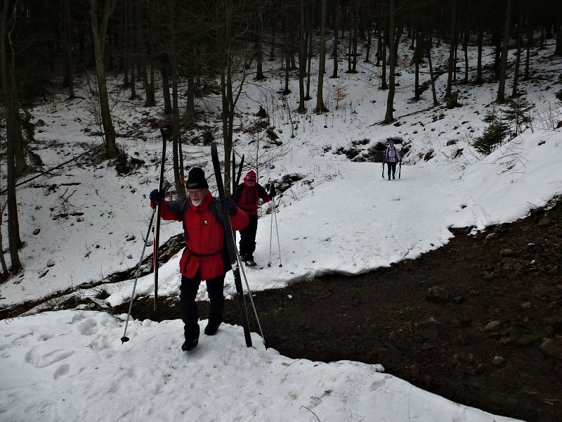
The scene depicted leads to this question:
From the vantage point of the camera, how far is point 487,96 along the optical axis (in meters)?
23.8

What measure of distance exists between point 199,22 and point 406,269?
7.88 meters

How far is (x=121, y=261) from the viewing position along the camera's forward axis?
14.0m

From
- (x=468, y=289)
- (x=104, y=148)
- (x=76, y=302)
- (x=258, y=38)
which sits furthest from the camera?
(x=104, y=148)

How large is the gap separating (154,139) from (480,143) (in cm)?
1969

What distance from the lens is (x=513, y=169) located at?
8.27 metres

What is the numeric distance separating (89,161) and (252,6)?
16.8 m

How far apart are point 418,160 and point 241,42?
40.9 feet

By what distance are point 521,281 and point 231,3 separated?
28.1 feet

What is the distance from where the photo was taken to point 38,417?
3.22 meters

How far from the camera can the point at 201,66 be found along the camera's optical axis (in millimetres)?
9750

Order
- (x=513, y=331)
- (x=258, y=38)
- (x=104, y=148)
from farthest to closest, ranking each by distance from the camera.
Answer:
(x=104, y=148) > (x=258, y=38) > (x=513, y=331)

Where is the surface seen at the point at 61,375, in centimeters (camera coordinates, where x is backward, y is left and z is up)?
(-390, 265, -198)

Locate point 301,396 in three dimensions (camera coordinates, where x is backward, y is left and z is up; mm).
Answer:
(-3293, -204, -1888)

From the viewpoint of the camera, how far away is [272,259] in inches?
305

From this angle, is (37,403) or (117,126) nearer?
(37,403)

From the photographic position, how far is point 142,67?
29.3 m

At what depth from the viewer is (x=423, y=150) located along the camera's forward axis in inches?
716

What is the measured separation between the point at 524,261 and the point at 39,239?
737 inches

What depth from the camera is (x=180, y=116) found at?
1437 cm

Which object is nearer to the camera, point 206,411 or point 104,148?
point 206,411

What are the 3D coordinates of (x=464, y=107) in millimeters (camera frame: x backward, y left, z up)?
(-22188, -12579, 7123)

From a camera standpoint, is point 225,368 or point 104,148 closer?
point 225,368
